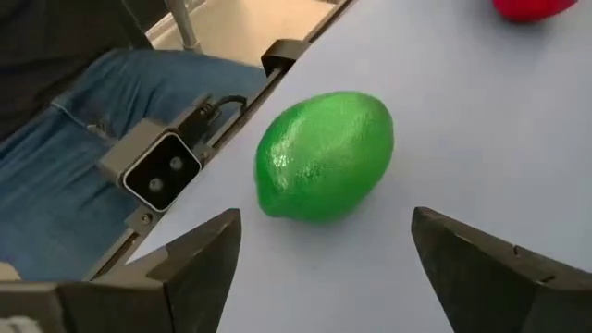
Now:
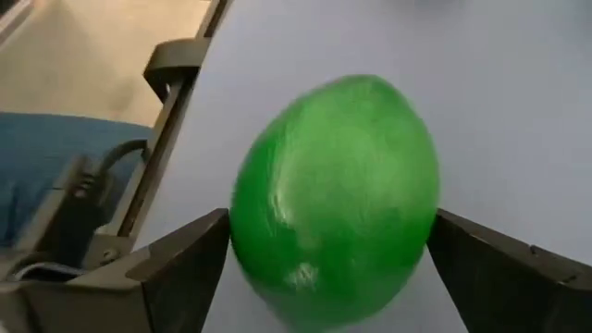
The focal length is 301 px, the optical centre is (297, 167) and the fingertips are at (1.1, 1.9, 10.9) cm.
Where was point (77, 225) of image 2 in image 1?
[195, 129]
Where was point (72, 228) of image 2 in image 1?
[192, 129]
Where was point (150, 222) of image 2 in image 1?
[230, 146]
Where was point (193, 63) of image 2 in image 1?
[293, 57]
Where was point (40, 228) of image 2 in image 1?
[179, 122]
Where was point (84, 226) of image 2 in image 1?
[198, 131]
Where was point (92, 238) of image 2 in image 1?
[199, 139]
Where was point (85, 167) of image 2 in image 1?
[208, 100]
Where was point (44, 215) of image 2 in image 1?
[183, 116]
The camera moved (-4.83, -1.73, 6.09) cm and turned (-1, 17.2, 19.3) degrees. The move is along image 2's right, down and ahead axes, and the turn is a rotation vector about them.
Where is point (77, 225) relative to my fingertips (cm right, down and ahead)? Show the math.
In image 1: (195, 129)
Lens distortion: small
With the camera's turn undone = (195, 129) rotated by (1, -17.2, -19.3) degrees = (71, 176)
Shift in y = 176 - 225 = -49 px
Pixels from centre = 176 - 167 = 9 px
Depth = (focal length * move down - pixels from centre * move ahead) / shift = (301 * (-1.73) - 9 * 6.09) / (-49) = (-520.73 - 54.81) / (-49) = -575.54 / (-49) = 11.7 cm
Right of the camera: about -8.7 cm
Down from the camera: about 2.3 cm
From the fingertips = (right, down, depth) - fingertips = (-8.7, 2.3, 11.7) - (1.1, 1.9, 10.9) = (-9.8, 0.4, 0.8) cm
Would the fingertips close on that exact spot? no
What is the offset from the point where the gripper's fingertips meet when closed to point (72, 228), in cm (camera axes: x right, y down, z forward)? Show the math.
In image 1: (192, 129)
Lens distortion: small
With the camera's turn undone = (192, 129) rotated by (1, -17.2, -19.3) degrees = (67, 177)
Shift in y = 177 - 228 = -51 px
Pixels from centre = 177 - 167 = 10 px
Depth = (focal length * move down - pixels from centre * move ahead) / shift = (301 * (-1.73) - 10 * 6.09) / (-51) = (-520.73 - 60.9) / (-51) = -581.63 / (-51) = 11.4 cm
Right of the camera = (x - centre x) * depth / focal length = (72 - 297) * 11.4 / 301 = -8.5 cm
Down from the camera = (y - centre y) * depth / focal length = (228 - 167) * 11.4 / 301 = 2.3 cm
From the fingertips = (right, down, depth) - fingertips = (-8.5, 2.3, 11.4) - (1.1, 1.9, 10.9) = (-9.6, 0.4, 0.5) cm
Would the fingertips close on that exact spot? no
